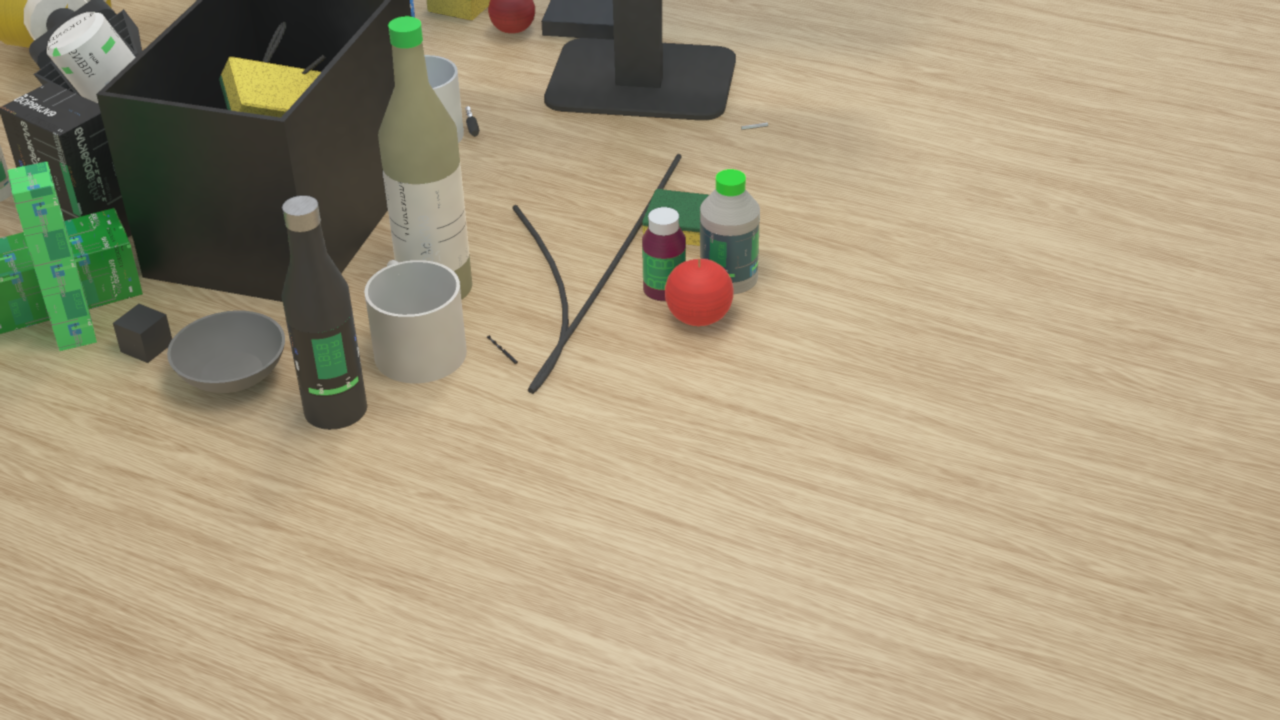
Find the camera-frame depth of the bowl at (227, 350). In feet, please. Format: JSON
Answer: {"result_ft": 5.4}
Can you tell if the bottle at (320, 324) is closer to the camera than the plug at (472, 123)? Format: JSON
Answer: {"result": true}
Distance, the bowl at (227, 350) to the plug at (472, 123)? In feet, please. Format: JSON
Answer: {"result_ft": 1.5}
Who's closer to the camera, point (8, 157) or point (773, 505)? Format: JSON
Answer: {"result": "point (773, 505)"}
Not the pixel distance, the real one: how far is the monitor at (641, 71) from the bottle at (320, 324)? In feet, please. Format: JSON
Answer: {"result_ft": 2.2}
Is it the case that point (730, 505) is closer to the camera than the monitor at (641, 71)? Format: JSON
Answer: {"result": true}
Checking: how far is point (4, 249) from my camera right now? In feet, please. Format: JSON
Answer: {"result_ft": 5.6}
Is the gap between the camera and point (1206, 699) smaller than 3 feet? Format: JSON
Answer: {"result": false}
